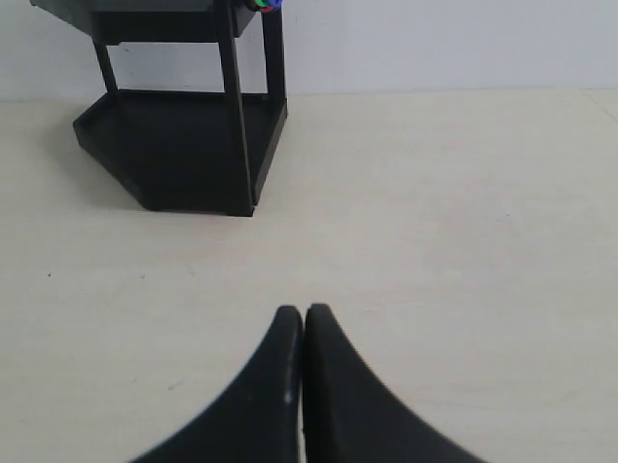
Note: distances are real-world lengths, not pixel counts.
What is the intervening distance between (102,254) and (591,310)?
381 mm

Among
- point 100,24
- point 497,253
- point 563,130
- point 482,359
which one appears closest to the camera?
point 482,359

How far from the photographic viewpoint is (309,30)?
1.990ft

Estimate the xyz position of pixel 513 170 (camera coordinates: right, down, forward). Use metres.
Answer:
(0.209, -0.062, 0.493)

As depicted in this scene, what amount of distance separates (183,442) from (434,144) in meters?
0.519

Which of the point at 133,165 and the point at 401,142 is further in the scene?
the point at 401,142

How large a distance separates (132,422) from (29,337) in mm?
113

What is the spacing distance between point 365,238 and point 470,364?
0.140 m

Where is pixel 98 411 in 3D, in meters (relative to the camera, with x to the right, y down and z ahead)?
(-0.126, 0.108, 0.295)

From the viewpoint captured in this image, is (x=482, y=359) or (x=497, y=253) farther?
(x=497, y=253)

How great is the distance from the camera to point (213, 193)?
44.4cm

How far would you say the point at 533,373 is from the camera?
1.007ft

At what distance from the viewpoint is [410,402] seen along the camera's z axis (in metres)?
0.294

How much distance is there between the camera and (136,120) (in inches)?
22.88

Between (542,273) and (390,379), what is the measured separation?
0.158 metres

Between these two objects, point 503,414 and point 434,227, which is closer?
point 503,414

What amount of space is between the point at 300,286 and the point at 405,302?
0.262 feet

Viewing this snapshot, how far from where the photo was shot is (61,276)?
1.280ft

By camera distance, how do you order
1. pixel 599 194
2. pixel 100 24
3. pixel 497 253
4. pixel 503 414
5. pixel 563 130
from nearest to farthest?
1. pixel 503 414
2. pixel 100 24
3. pixel 497 253
4. pixel 599 194
5. pixel 563 130

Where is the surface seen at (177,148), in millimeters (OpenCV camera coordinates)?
(-145, -92, 526)

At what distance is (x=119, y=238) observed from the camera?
426 millimetres

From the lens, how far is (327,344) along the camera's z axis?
0.096 metres

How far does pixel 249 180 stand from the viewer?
438 millimetres
